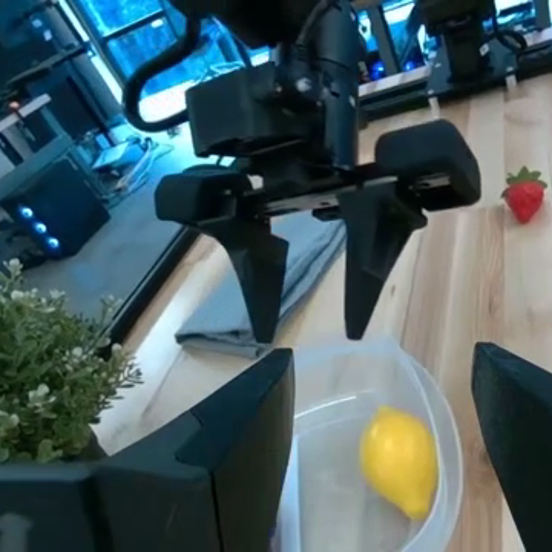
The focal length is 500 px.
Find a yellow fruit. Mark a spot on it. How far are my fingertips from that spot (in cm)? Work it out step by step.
Where the fingertips would meet: pixel (380, 367), depth ≈ 11.0 cm
Yellow fruit: pixel (399, 462), depth ≈ 26.3 cm
Forward = object depth - fingertip depth = 26.3 - 11.0 = 15.3 cm
Right of the fingertips ≈ 2.4 cm
Down from the fingertips ≈ 7.7 cm
Straight-line distance = sqrt(forward^2 + right^2 + down^2) = sqrt(15.3^2 + 2.4^2 + 7.7^2) = 17.3 cm
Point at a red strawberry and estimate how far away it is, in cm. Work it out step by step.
Pixel: (522, 193)
Edges: (507, 205), (542, 182)
Size in pixels = sqrt((542 - 507)^2 + (205 - 182)^2) = 42 px
Physical size ≈ 3.5 cm
Distance from the camera = focal length * physical size / size in pixels = 500 * 3.5 / 42 = 41.7 cm
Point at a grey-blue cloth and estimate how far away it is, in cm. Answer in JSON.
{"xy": [215, 330], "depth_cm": 45.3}
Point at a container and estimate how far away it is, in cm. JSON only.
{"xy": [358, 376], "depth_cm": 37.8}
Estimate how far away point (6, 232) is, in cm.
323.0
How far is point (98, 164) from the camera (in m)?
3.858
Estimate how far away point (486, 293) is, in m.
0.395
